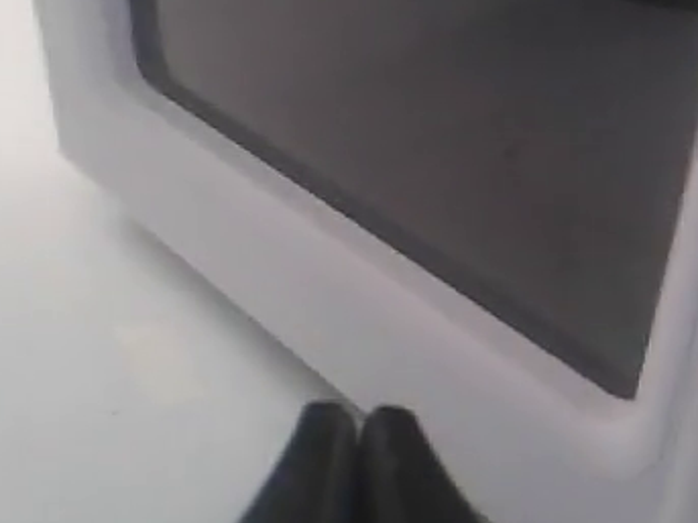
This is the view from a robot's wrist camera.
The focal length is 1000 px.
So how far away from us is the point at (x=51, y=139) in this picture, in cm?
Looks like 46.5 cm.
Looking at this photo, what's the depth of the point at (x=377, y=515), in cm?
9.3 cm or so.
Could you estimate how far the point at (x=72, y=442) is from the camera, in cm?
The point at (x=72, y=442) sits about 32.0 cm away.
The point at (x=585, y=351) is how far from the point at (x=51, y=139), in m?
approx 0.305 m
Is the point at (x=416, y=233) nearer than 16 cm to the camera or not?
No
